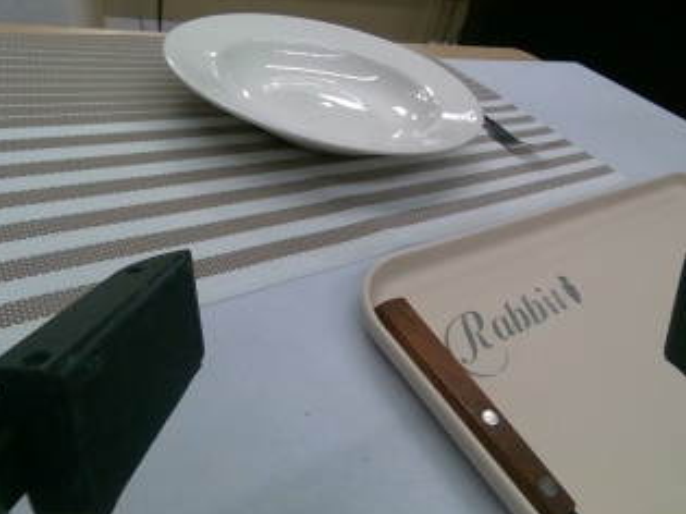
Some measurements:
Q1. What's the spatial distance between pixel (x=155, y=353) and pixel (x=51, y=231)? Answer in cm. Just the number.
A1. 16.1

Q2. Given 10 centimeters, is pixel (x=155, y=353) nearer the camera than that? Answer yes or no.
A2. Yes

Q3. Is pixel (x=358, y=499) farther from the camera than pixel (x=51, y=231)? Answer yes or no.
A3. No

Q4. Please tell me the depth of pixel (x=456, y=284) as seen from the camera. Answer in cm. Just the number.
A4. 23.1

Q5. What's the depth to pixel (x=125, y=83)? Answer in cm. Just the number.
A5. 32.3

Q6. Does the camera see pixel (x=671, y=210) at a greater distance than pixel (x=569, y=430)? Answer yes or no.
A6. Yes

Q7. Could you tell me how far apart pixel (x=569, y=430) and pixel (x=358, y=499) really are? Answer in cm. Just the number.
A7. 9.1

